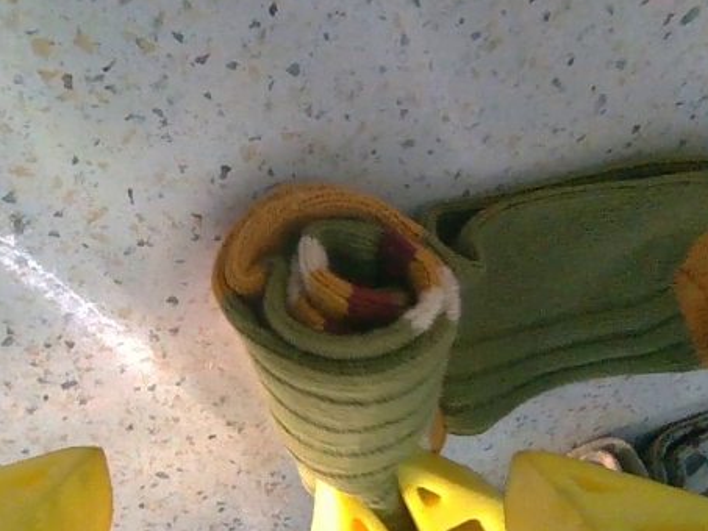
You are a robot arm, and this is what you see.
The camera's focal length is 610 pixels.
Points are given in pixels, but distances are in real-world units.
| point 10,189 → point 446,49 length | 9.7cm |
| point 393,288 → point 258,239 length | 3.1cm |
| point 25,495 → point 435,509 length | 10.7cm |
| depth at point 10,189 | 11.6cm |
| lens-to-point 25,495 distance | 7.0cm |
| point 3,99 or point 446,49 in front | point 3,99 |
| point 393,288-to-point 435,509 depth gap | 2.0cm |
